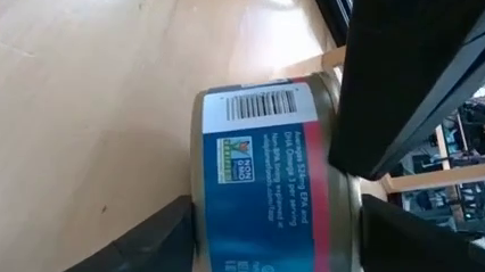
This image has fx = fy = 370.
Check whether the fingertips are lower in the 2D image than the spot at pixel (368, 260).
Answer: No.
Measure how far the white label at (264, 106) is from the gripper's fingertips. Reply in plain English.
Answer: From the end effector fingertips to the white label at (264, 106) it is 0.032 metres.
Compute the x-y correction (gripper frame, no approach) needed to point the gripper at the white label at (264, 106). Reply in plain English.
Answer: To center the white label at (264, 106) on the tool axis, the gripper moves 0.002 metres to the left and 0.031 metres up.
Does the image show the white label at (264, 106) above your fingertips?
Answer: Yes.
